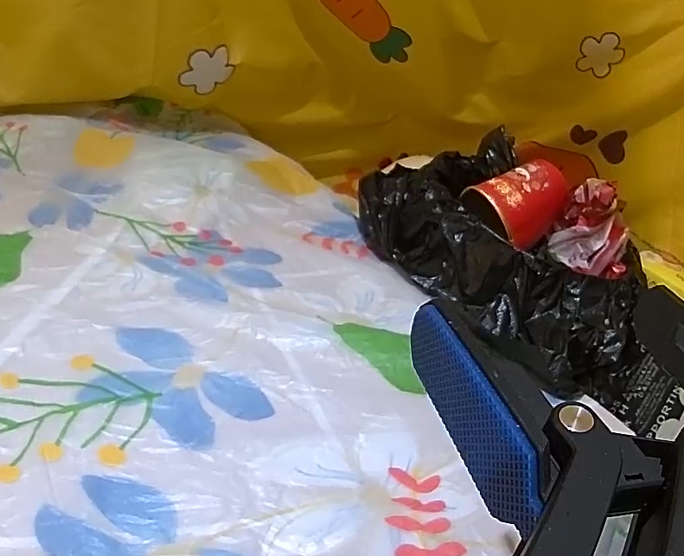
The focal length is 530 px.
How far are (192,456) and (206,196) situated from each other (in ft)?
0.915

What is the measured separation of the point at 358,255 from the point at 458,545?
0.272m

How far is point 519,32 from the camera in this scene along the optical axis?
0.571 metres

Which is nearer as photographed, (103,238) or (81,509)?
(81,509)

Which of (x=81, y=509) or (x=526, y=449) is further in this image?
(x=81, y=509)

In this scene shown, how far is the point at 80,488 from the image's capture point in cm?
20.2

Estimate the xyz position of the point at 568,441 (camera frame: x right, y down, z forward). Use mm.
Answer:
(36, 26, 74)

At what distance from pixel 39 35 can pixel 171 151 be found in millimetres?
189

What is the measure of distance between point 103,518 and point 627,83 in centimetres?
65.5

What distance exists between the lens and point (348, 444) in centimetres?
27.0

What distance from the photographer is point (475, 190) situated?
400 mm

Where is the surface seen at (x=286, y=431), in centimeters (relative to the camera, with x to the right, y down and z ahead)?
(-2.5, 8.1, 26.7)

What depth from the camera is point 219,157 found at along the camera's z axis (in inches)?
20.11

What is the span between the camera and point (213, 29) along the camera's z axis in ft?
1.666

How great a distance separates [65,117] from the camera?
1.647 ft

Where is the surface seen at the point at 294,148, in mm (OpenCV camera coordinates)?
(-64, -179, 715)

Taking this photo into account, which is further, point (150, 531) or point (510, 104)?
point (510, 104)

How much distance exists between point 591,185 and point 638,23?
24.6cm

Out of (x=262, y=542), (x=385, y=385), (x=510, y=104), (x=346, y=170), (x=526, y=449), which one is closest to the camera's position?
(x=526, y=449)

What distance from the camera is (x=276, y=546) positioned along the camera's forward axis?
0.208m

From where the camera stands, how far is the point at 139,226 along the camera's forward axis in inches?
15.98

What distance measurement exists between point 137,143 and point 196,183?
9.4 centimetres

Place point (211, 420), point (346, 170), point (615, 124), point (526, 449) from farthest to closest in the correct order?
point (346, 170)
point (615, 124)
point (211, 420)
point (526, 449)
